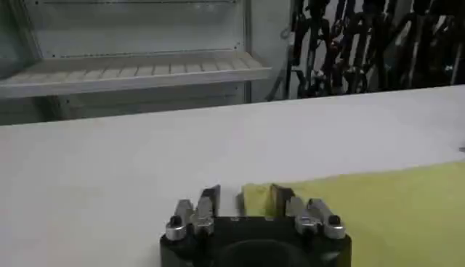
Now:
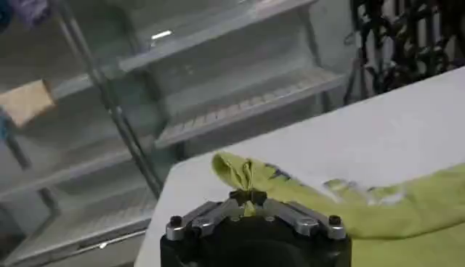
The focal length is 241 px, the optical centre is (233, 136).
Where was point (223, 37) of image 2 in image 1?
out of view
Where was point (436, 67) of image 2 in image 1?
[356, 89]
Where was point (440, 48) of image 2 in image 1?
[363, 72]
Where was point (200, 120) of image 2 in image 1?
[76, 76]
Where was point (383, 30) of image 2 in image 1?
[321, 32]
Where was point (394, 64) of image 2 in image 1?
[322, 75]
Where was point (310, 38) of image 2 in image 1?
[246, 17]
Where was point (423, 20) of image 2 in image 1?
[358, 37]
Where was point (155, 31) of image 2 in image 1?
out of view
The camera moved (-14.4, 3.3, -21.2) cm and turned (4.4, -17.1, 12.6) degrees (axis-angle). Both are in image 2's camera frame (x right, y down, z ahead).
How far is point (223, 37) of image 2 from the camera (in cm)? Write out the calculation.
Match in image 1: out of view, so can't triangulate
Estimated depth ≈ 130.2 cm
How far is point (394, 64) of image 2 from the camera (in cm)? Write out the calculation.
Match in image 1: (322, 75)
Lens distortion: small
With the camera's turn undone = (322, 75) rotated by (-4.4, 17.1, -12.6) degrees = (396, 57)
Disparity in y = 57 - 64 = -7 px, too small to triangulate
Estimated depth ≈ 106.4 cm
